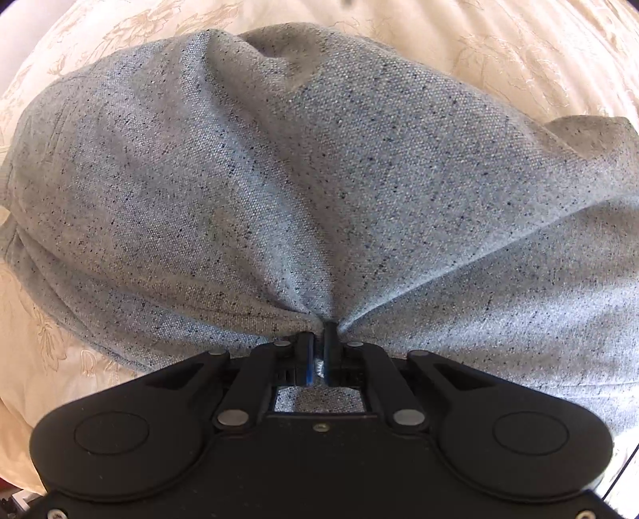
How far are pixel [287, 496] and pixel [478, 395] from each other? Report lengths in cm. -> 5.1 cm
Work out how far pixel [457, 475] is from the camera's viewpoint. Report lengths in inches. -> 1.6 in
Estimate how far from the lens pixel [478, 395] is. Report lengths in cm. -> 6.2 cm
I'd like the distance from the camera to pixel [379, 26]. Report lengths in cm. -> 16.3 cm
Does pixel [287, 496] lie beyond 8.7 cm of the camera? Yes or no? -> no
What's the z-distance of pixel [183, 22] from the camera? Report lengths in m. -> 0.177 m
